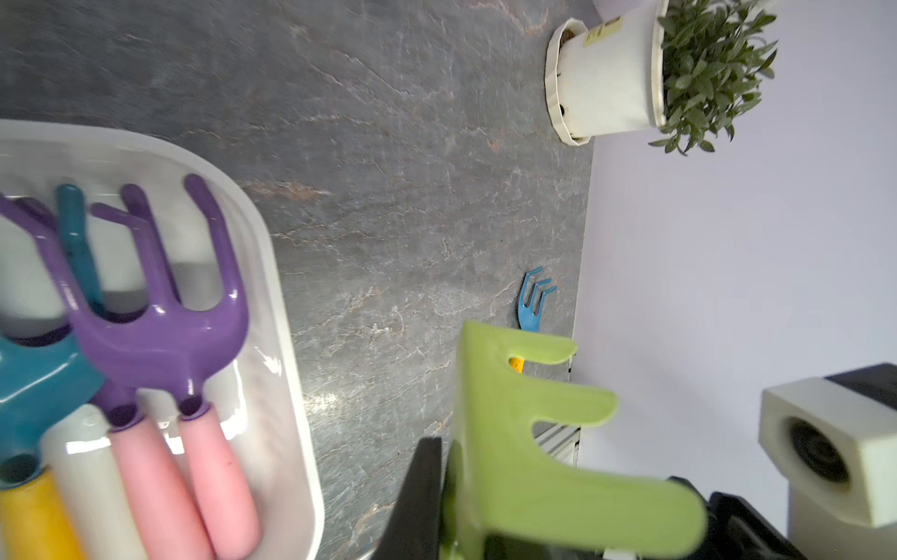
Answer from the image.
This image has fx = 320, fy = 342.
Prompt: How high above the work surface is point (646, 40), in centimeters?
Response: Its height is 12.7 centimetres.

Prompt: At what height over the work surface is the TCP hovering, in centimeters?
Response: I'd estimate 18.0 centimetres.

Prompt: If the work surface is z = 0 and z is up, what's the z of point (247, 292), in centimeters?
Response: It's 4.2 centimetres up.

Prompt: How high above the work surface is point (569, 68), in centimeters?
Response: Its height is 3.1 centimetres.

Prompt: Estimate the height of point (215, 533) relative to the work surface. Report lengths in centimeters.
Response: Its height is 2.4 centimetres.

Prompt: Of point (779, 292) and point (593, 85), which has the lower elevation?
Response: It's point (593, 85).

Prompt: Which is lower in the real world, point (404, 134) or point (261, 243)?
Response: It's point (404, 134).

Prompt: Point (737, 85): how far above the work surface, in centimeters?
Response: Its height is 20.9 centimetres.

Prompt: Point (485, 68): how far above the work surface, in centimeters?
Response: Its height is 0.0 centimetres.

